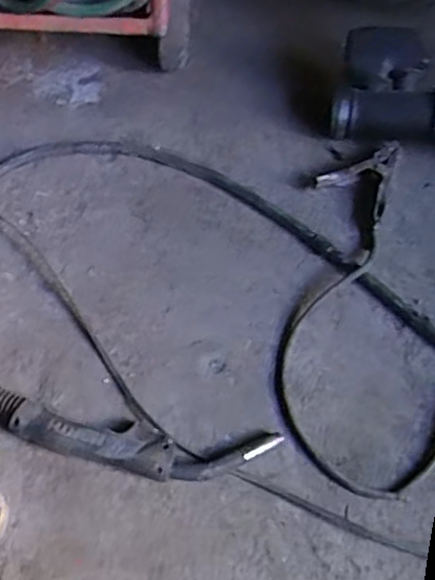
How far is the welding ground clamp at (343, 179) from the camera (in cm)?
90.6
